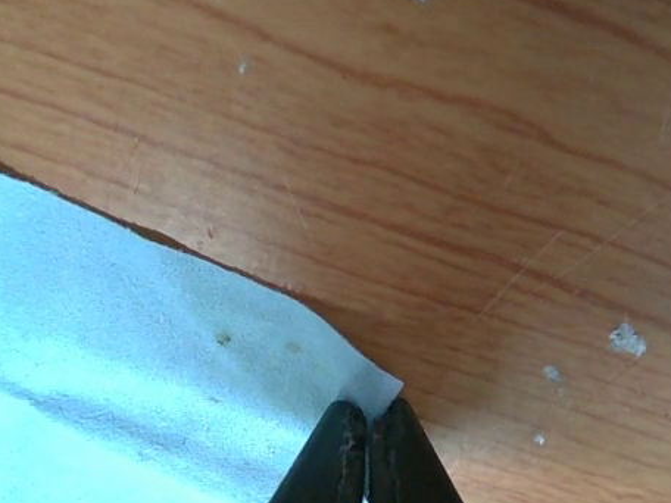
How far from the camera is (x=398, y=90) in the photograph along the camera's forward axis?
7.6 centimetres

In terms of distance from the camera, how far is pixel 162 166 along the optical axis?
84 millimetres

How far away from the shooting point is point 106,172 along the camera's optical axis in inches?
3.38

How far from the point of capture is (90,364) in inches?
3.92

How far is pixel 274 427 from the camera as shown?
0.100 meters

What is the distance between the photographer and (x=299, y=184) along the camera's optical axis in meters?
0.083

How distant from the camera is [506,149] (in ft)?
0.252

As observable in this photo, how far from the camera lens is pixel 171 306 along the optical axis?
0.093 metres

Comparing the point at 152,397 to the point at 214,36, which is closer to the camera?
the point at 214,36

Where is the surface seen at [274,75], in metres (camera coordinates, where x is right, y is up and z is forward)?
(-0.008, 0.024, 0.077)

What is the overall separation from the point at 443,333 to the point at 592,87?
0.041m

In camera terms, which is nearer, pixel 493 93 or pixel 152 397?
pixel 493 93

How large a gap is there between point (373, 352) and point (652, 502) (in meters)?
0.055

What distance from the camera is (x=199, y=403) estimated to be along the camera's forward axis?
100 millimetres

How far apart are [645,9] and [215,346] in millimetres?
78

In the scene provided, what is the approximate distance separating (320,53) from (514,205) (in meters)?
0.034

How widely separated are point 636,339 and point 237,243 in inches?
2.44

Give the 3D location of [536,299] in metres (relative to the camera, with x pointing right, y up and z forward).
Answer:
(0.030, -0.007, 0.085)

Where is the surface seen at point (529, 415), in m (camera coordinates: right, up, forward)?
(0.031, -0.027, 0.093)
